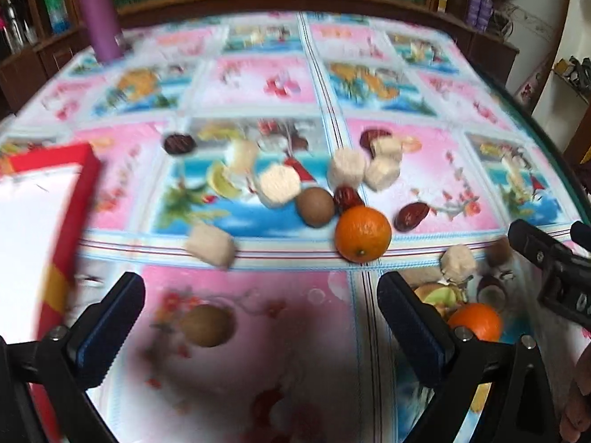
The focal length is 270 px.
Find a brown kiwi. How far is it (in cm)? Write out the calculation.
Pixel: (315, 205)
Opposite edges: (304, 189), (327, 224)
Apparent size = √((327 − 304)² + (224 − 189)²) = 42 px
True size ≈ 2.5 cm
Distance = focal length × true size ÷ apparent size = 270 × 2.5 ÷ 42 = 16.1 cm
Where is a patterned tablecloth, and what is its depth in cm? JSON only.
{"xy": [263, 353], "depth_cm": 12.2}
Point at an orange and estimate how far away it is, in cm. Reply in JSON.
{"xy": [362, 234], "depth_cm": 13.5}
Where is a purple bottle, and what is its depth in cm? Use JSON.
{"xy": [101, 8], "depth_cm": 32.1}
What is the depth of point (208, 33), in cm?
42.4
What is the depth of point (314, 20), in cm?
43.0
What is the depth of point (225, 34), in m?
0.414
